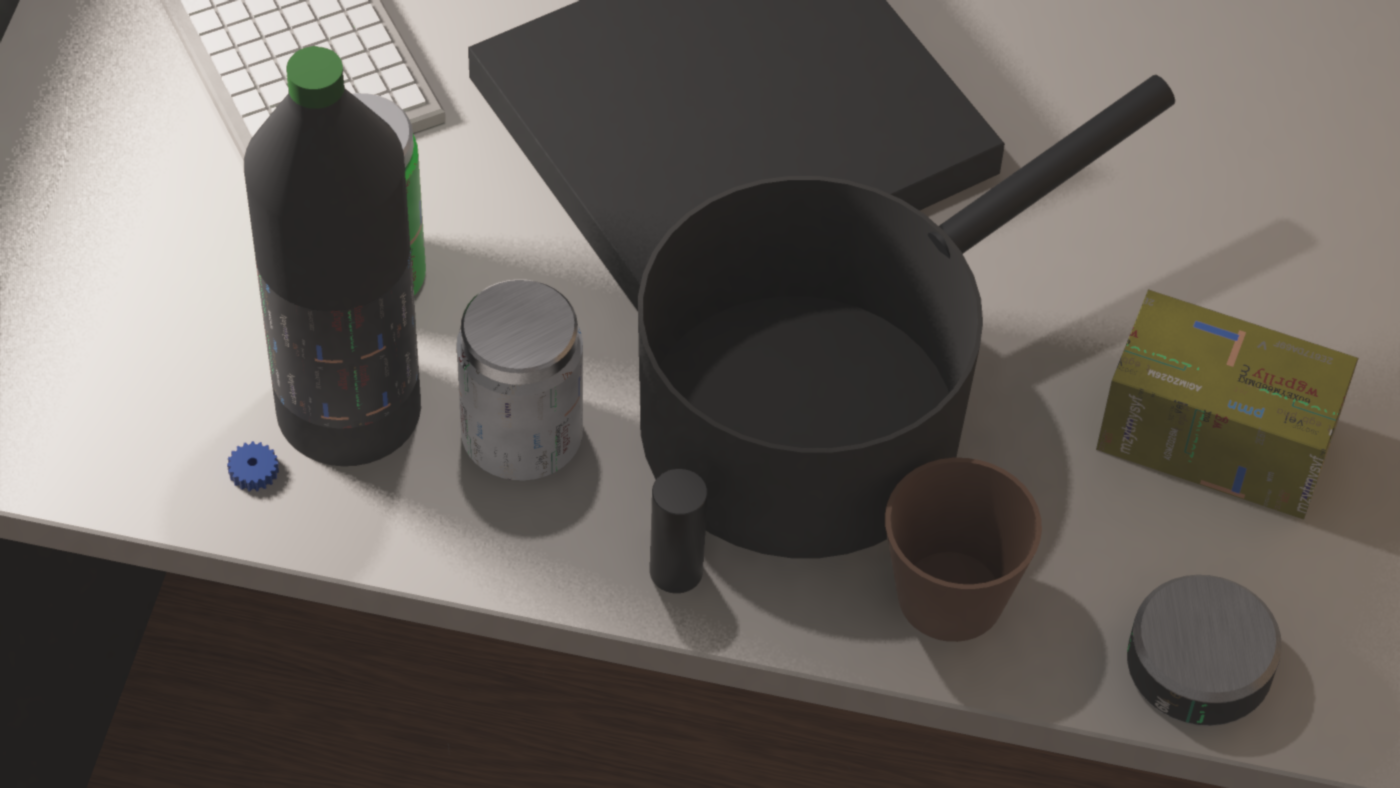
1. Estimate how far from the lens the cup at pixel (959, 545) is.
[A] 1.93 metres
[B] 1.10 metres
[A] 1.93 metres
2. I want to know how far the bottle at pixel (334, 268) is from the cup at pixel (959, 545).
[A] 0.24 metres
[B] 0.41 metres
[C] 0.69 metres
[B] 0.41 metres
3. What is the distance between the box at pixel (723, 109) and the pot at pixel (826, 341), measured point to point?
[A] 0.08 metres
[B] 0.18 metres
[B] 0.18 metres
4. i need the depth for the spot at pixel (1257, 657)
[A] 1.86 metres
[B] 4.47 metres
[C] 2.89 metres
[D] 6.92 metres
[A] 1.86 metres
